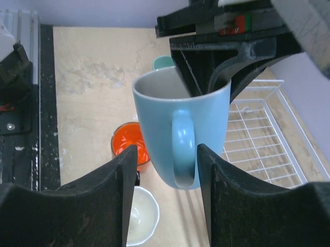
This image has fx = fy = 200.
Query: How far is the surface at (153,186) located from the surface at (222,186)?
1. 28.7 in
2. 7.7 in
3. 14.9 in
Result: 3.
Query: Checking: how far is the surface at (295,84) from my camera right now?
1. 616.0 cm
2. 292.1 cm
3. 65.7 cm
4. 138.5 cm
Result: 3.
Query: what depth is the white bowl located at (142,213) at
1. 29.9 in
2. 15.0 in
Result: 2.
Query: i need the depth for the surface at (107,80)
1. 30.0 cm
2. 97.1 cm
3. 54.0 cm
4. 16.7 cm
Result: 3.
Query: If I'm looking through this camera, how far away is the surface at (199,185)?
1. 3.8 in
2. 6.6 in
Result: 2.
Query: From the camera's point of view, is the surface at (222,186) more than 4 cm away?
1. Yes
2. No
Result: 1.
